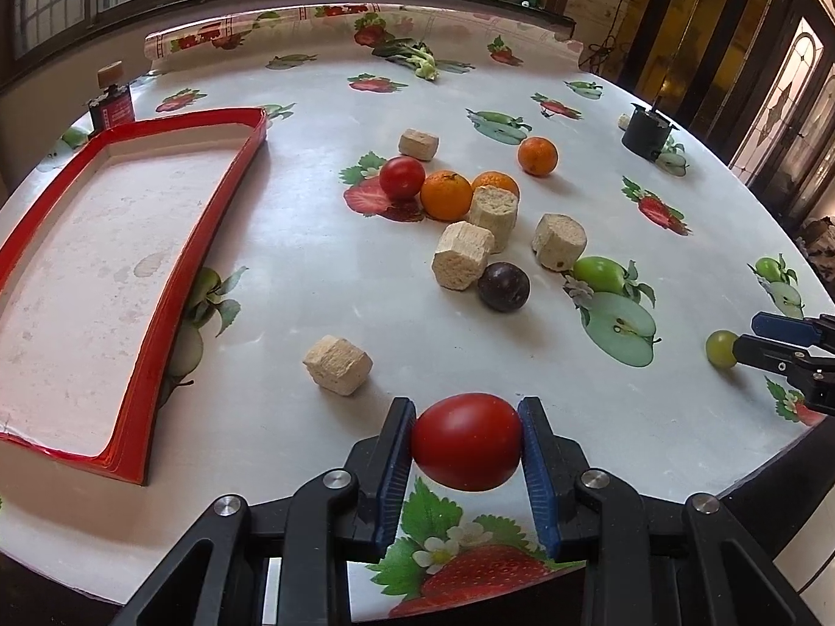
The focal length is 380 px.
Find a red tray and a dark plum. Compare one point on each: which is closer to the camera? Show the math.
Red tray: pixel (179, 271), depth ~ 14.3 cm
Dark plum: pixel (503, 287), depth ~ 18.8 cm
Comparison: 14.3 < 18.8
Closer to the camera: red tray
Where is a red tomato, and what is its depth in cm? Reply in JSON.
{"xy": [467, 440], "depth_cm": 9.9}
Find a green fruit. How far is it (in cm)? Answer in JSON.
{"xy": [720, 348], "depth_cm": 20.7}
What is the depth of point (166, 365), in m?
0.14
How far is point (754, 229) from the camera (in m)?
0.36
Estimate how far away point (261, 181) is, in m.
0.24
